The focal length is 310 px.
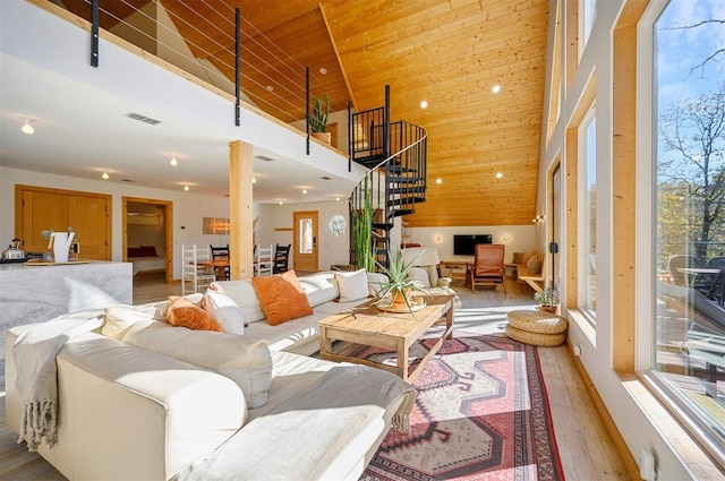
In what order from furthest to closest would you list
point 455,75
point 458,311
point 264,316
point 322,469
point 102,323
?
point 455,75 > point 458,311 > point 264,316 > point 102,323 > point 322,469

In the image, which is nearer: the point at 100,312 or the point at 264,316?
the point at 100,312

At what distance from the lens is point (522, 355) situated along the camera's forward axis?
3.04 meters

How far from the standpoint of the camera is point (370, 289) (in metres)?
4.03

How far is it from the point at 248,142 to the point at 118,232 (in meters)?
4.92

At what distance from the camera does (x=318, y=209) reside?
9523mm

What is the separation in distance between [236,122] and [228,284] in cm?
185

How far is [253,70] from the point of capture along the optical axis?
692 centimetres

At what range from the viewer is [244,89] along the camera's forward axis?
731 cm

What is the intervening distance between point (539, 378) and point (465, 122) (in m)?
5.19

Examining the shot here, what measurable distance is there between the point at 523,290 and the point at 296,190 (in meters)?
5.65

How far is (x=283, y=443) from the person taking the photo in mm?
1010

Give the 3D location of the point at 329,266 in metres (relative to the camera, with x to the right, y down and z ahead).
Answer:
(-1.02, 0.80, 9.47)

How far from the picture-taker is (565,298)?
3395mm

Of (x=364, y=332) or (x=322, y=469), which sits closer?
(x=322, y=469)

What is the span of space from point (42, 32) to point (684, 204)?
3780mm

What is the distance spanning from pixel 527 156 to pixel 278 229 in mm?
7356

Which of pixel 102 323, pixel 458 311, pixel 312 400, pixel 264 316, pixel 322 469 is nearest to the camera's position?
pixel 322 469

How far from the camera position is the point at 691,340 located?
1.34 meters

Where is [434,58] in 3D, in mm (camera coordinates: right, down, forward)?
(1313, -3330, 5641)

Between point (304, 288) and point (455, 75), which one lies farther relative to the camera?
point (455, 75)

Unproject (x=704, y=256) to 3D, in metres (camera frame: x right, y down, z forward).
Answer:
(1.38, 0.06, 1.25)

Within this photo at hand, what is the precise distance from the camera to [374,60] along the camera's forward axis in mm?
5984
